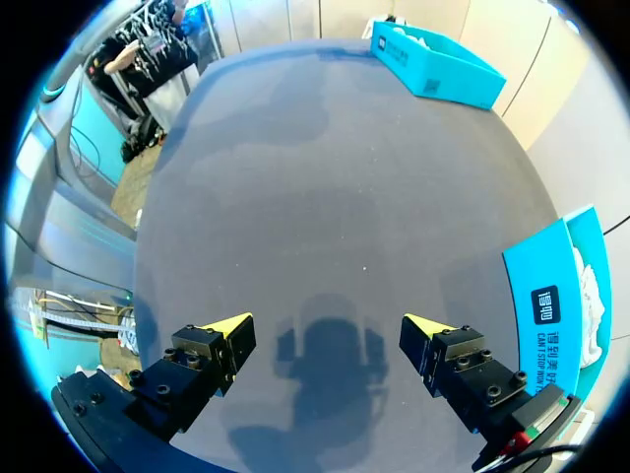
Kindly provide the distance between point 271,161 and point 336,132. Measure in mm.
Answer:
126 mm
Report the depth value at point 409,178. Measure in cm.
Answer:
29.9 cm
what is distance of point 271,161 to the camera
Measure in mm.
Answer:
313 mm
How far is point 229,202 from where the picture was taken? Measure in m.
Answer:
0.289 m
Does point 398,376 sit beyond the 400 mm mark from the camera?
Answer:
no
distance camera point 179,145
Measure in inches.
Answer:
13.6 in
